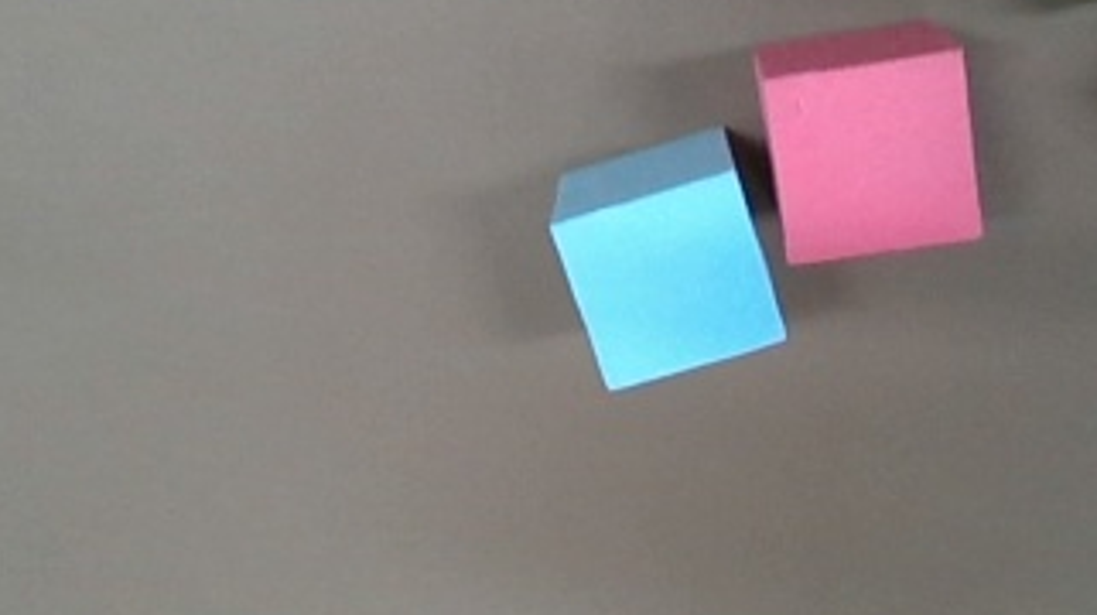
If the robot grabbed the end red cube at (866, 145) when it meant to grab the end light blue cube at (668, 254), did it err to the left or right? -> Right
Suppose the end light blue cube at (668, 254) is to be moved into the end red cube at (866, 145)'s column of the photo. Is the needed shift toward the right? -> Yes
